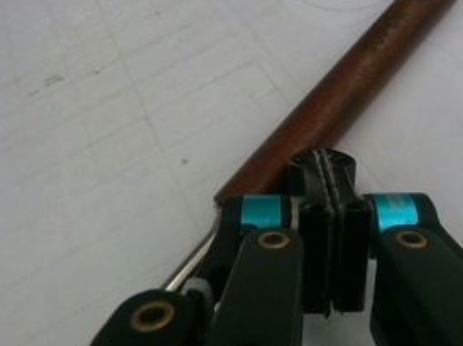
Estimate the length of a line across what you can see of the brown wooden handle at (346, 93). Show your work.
Actual size: about 1.6 cm
Opposite edges: (327, 75), (363, 108)
Apparent size = sqrt((363 - 327)^2 + (108 - 75)^2) = 49 px
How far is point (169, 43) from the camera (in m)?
0.16
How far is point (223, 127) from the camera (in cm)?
12.9
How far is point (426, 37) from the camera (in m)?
0.14
